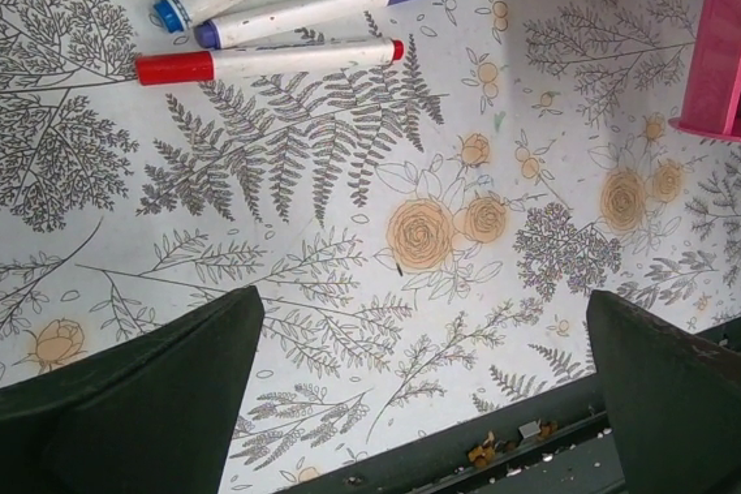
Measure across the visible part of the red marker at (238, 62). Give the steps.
Physical span ≈ 12.2 cm
Edge pixels: (137, 71), (403, 49)
Span in the image = √((403 − 137)² + (71 − 49)²) = 267 px
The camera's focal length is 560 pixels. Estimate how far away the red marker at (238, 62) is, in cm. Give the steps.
Depth = focal length × physical span ÷ span in the image = 560 × 12.2 ÷ 267 = 25.6 cm
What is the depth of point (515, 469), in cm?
34.7
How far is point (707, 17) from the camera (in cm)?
22.4
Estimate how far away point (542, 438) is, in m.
0.371
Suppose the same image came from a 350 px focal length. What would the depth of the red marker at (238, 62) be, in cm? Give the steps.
Depth = focal length × physical span ÷ span in the image = 350 × 12.2 ÷ 267 = 16.0 cm
